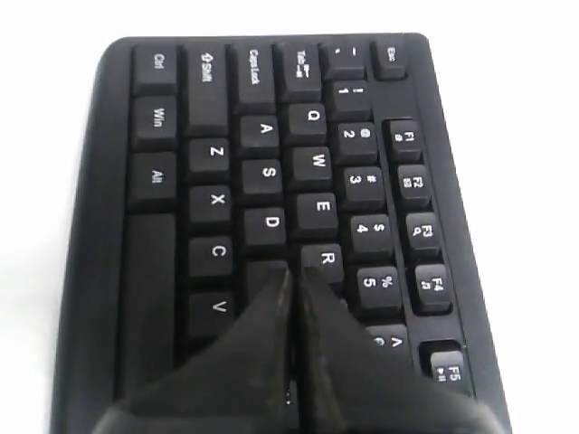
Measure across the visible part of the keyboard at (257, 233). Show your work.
Actual size ≈ 14.3 cm
Endpoints: (71, 235), (468, 231)
Apparent size = √((468 - 71)² + (235 - 231)²) = 397 px
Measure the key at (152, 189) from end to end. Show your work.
Actual size ≈ 2.1 cm
Endpoints: (152, 153), (152, 210)
Apparent size = 210 - 153 = 57 px
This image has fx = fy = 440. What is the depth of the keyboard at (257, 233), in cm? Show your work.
Depth = focal length · actual size / apparent size = 440 · 14.3 / 397 = 15.8 cm
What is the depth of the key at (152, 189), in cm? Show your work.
Depth = focal length · actual size / apparent size = 440 · 2.1 / 57 = 16.2 cm
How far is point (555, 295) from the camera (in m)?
0.184
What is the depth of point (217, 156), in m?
0.165
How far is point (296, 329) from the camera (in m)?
0.105
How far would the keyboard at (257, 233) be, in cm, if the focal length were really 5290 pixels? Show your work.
Depth = focal length · actual size / apparent size = 5290 · 14.3 / 397 = 190.5 cm
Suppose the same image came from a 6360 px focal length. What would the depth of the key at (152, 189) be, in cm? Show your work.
Depth = focal length · actual size / apparent size = 6360 · 2.1 / 57 = 234.3 cm
